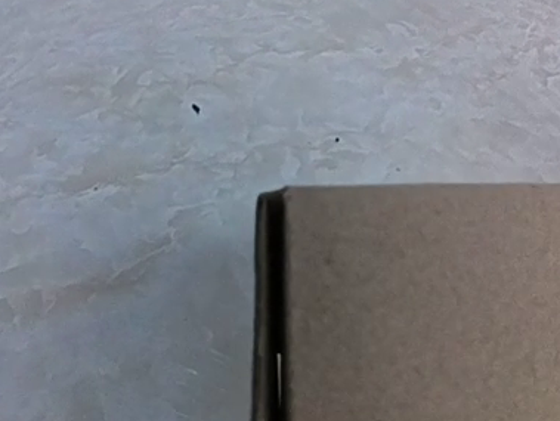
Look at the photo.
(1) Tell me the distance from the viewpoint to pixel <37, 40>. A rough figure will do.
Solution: Around 27 centimeters.
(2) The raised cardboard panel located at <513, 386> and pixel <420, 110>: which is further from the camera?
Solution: Pixel <420, 110>.
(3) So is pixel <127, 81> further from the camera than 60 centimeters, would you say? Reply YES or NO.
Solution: NO.
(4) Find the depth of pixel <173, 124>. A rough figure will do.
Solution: Around 23 centimeters.
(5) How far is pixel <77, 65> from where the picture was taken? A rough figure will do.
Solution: Around 25 centimeters.
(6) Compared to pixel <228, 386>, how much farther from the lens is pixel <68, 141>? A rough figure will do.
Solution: Around 6 centimeters.
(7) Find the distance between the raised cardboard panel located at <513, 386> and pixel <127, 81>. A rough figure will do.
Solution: Around 24 centimeters.
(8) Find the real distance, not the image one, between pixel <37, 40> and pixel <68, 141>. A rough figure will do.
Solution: Around 10 centimeters.
